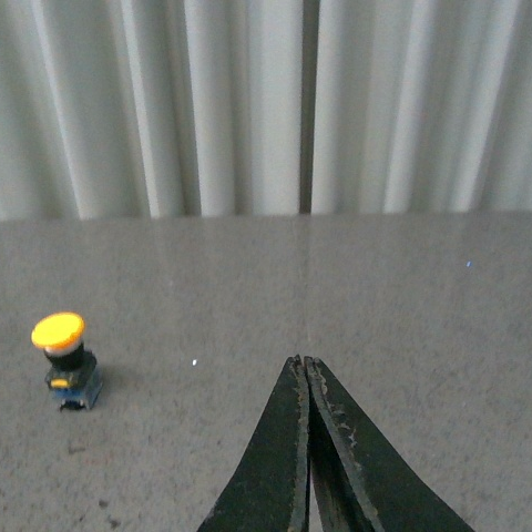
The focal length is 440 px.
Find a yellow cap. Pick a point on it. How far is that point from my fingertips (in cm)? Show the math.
Where the fingertips would meet: at (286, 370), depth ~ 10.0 cm
Yellow cap: at (60, 329), depth ~ 33.6 cm
Forward = object depth - fingertip depth = 33.6 - 10.0 = 23.6 cm
Right of the fingertips ~ -15.4 cm
Down from the fingertips ~ 2.2 cm
Total distance = sqrt(forward**2 + right**2 + down**2) = sqrt(23.6**2 + (-15.4)**2 + 2.2**2) = 28.3 cm
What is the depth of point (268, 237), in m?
0.637
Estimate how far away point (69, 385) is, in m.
0.340
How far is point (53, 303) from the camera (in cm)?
50.3
